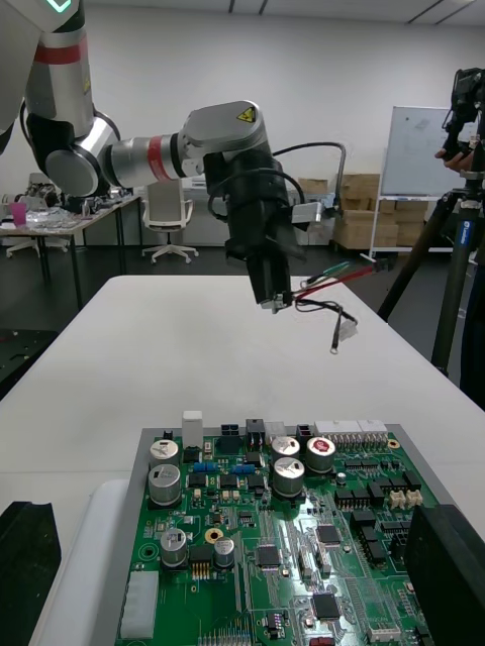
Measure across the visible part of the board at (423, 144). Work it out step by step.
Physical span ~ 91.0 cm
Edge pixels: (422, 196), (424, 107)
Span in pixels = sqrt((424 - 422)**2 + (196 - 107)**2) = 89 px
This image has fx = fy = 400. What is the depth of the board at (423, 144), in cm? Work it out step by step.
Distance = focal length * physical span / span in pixels = 400 * 91.0 / 89 = 409.0 cm
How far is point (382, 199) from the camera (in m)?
4.531
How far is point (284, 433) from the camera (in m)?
0.271
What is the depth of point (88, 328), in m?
0.852
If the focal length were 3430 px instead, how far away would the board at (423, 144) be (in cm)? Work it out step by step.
Distance = focal length * physical span / span in pixels = 3430 * 91.0 / 89 = 3507.1 cm
